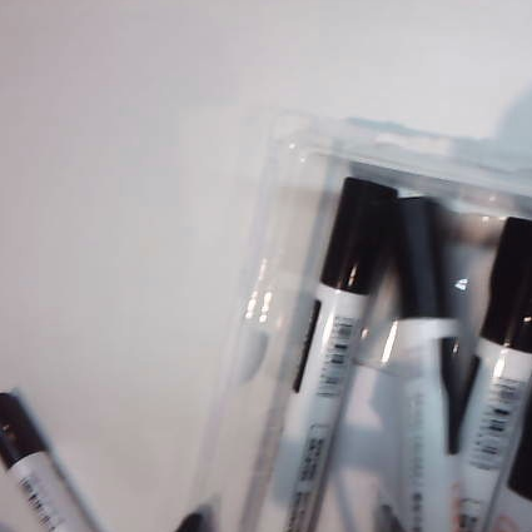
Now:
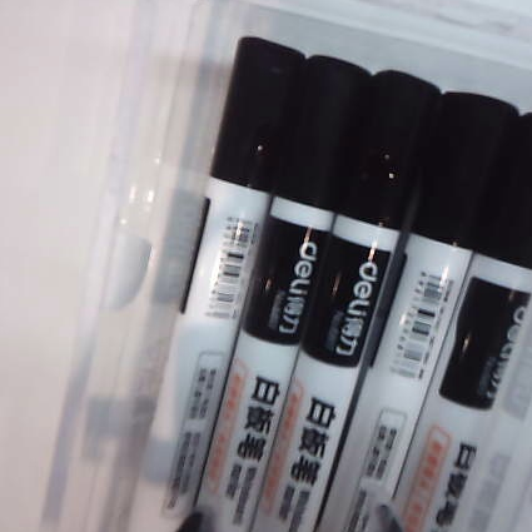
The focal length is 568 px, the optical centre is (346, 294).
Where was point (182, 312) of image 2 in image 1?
[296, 391]
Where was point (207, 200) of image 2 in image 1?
[317, 302]
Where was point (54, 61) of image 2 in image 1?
[215, 189]
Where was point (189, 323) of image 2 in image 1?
[302, 401]
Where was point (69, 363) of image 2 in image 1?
[210, 423]
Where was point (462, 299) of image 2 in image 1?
[527, 399]
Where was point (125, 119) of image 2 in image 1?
[263, 232]
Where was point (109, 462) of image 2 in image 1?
[234, 509]
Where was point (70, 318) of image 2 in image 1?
[213, 386]
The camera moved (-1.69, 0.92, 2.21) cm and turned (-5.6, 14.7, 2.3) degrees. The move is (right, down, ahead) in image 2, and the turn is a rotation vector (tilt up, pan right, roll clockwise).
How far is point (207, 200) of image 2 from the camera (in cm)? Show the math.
Match in image 1: (317, 302)
Lens distortion: small
Corrected for the turn = (317, 302) rotated by (5.6, -14.7, -2.3) degrees = (164, 249)
Disparity in y = 249 - 200 = 49 px
Pixels from centre = 249 - 294 = -45 px
Depth = (focal length * move down - pixels from centre * move ahead) / disparity = (568 * 0.92 - (-45) * 2.21) / 49 = (522.56 - (-99.45)) / 49 = 622.01 / 49 = 12.7 cm
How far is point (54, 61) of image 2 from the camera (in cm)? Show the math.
Match in image 1: (215, 189)
Lens distortion: small
Corrected for the turn = (215, 189) rotated by (5.6, -14.7, -2.3) degrees = (36, 125)
Disparity in y = 125 - 61 = 64 px
Pixels from centre = 125 - 294 = -169 px
Depth = (focal length * move down - pixels from centre * move ahead) / disparity = (568 * 0.92 - (-169) * 2.21) / 64 = (522.56 - (-373.49)) / 64 = 896.05 / 64 = 14.0 cm
